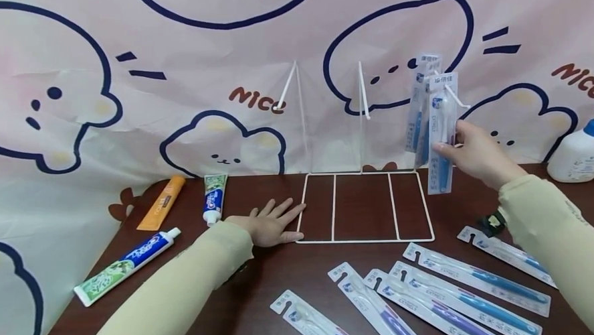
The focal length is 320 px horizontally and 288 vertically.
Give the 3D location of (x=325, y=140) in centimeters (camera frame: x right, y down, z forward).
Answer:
(6.4, -6.7, 70.8)

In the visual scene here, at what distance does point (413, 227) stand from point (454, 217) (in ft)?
0.27

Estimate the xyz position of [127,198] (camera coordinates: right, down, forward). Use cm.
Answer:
(-34.9, 7.3, 72.0)

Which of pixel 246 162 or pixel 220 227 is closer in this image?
pixel 220 227

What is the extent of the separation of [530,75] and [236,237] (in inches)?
24.47

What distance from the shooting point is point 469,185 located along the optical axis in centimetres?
64.0

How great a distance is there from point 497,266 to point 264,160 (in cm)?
50.7

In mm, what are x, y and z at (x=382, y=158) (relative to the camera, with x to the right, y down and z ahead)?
(199, -24, 728)

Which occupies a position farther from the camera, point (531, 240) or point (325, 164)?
point (325, 164)

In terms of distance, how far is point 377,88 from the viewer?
0.62 meters

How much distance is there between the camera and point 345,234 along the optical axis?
0.59 meters

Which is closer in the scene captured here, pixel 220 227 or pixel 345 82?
pixel 220 227

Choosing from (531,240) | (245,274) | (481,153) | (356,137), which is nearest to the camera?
(531,240)

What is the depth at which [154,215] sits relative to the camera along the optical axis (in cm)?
68.0

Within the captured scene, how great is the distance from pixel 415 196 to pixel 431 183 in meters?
0.12

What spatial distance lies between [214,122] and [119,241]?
1.002 ft

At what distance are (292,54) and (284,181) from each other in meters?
0.31

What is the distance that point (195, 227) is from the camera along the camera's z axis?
24.69 inches

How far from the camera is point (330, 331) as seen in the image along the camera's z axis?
0.44 m

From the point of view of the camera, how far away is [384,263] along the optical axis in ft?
1.71

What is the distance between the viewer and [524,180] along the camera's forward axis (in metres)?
0.35

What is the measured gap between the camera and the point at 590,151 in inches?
21.77

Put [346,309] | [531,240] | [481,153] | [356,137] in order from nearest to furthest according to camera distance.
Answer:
[531,240] < [481,153] < [346,309] < [356,137]
